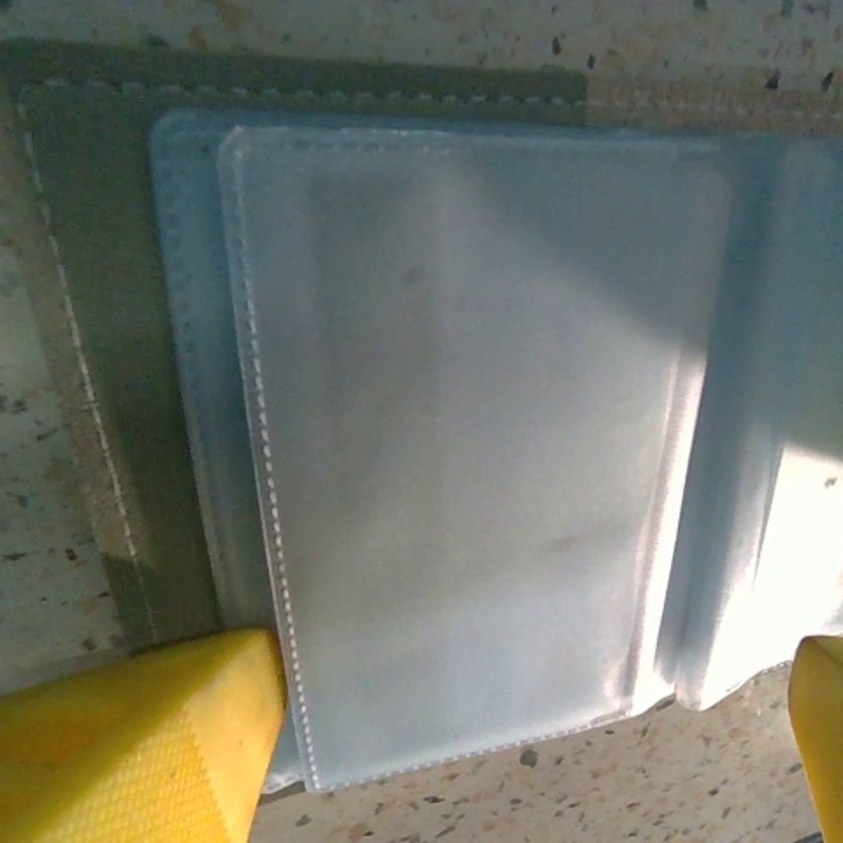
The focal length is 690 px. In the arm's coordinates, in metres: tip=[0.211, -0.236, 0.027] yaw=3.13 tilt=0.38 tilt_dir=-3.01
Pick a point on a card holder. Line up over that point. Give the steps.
Card holder: pixel (471, 439)
Going straight down, the gripper lands at: (509, 627)
Gap right in the picture ≈ -0.004 m
Gap up in the picture ≈ 0.032 m
Picture right, in the arm's axes = (cos(yaw), sin(yaw)) = (cos(3.13), sin(3.13)) = (-1.000, 0.012)
Picture up, in the arm's axes = (-sin(yaw), cos(yaw)) = (-0.012, -1.000)
Move = gap right · picture right + gap up · picture up = -0.004 · (-1.000, 0.012) + 0.032 · (-0.012, -1.000) = (0.004, -0.032) m
Target = tip + move = (0.211, -0.236) + (0.004, -0.032) = (0.215, -0.268) m
Distance to move = √(0.004² + (-0.032)²) = 0.032 m
Lined up before the move (within 0.02 m)? 0.032 ≥ 0.02, so no
